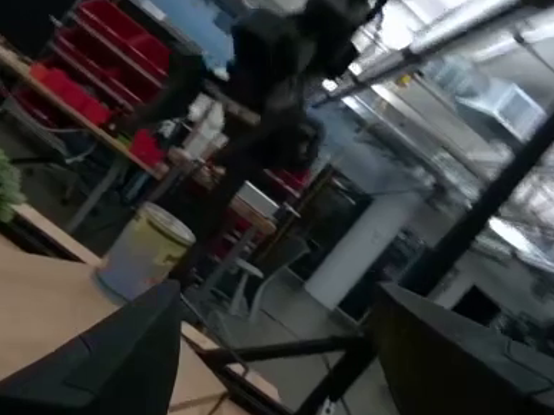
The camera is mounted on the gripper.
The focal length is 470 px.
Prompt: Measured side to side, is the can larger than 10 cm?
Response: No.

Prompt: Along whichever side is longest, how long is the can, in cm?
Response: Somewhere around 10.0 cm.

